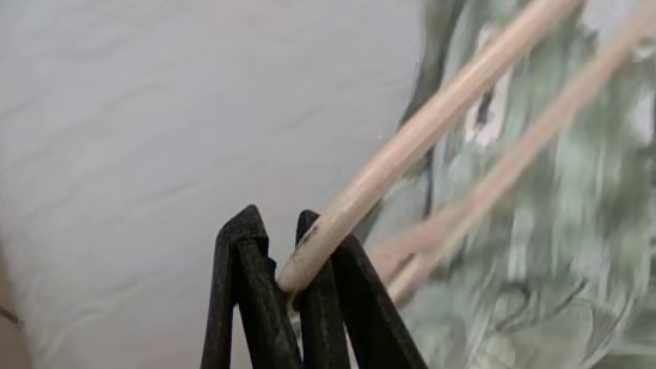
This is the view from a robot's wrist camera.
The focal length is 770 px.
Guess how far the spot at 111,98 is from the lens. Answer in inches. 29.5 in
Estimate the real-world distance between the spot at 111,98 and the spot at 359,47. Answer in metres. 0.245 m
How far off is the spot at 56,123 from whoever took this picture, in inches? 29.7 in
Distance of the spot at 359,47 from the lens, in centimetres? 70.3 cm
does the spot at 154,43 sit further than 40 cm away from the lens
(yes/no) yes
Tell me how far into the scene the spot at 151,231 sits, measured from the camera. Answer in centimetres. 68.5 cm
